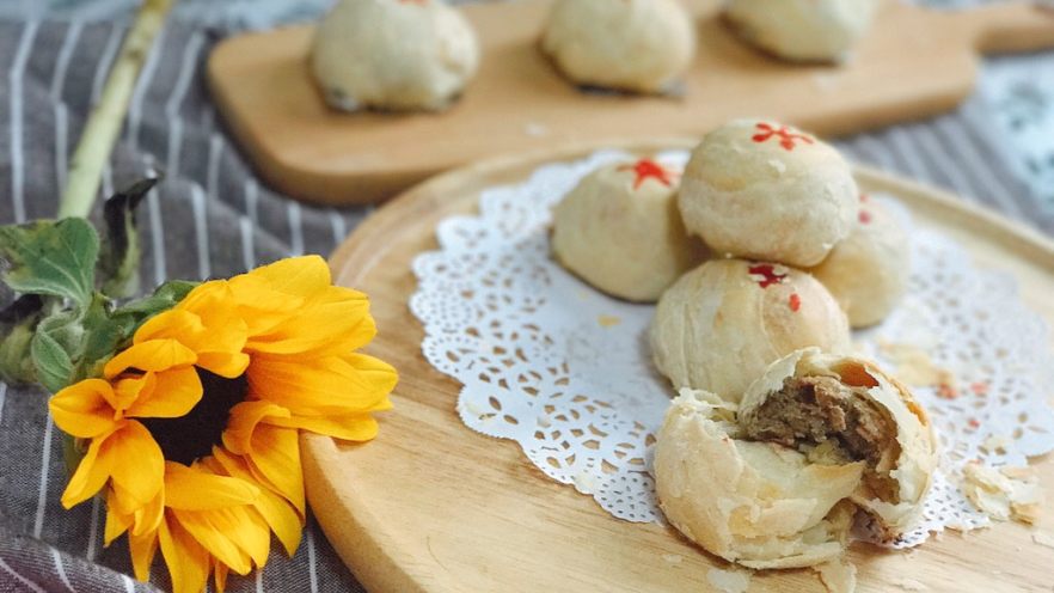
measured distance the golden brown pastry crust at 741,324 to the pastry crumb at 1004,491: 9 centimetres
measured distance the spot at 973,250 to the broken pastry at 794,460: 17 centimetres
measured distance the yellow sunflower petal at 322,383 to the meat filling at 828,426: 13 centimetres
measured distance the spot at 122,393 to the spot at 238,83: 25 centimetres
measured depth of the spot at 122,393: 40 centimetres
the spot at 973,250 z-depth: 57 centimetres
the golden brown pastry crust at 741,324 range from camera: 46 centimetres
lens-to-pastry crumb at 1004,491 distance: 46 centimetres
